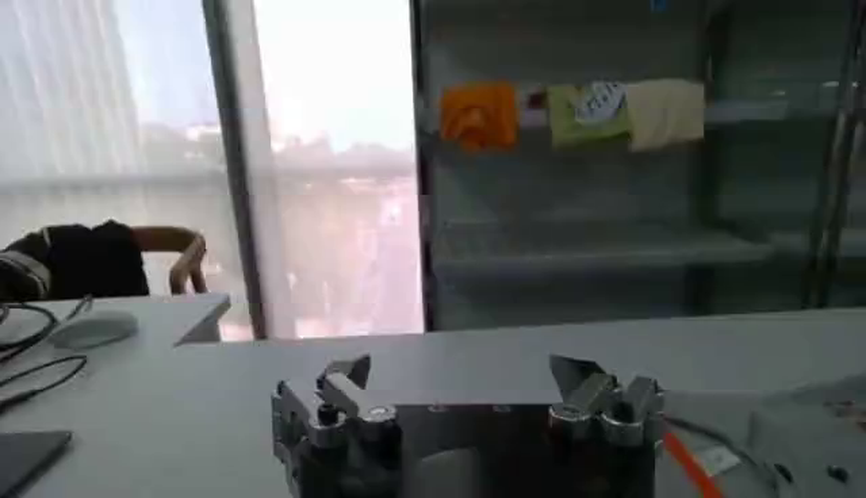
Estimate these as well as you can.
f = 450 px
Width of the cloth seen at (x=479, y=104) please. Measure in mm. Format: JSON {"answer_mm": 179}
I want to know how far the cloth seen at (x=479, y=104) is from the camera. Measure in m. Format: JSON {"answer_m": 1.040}
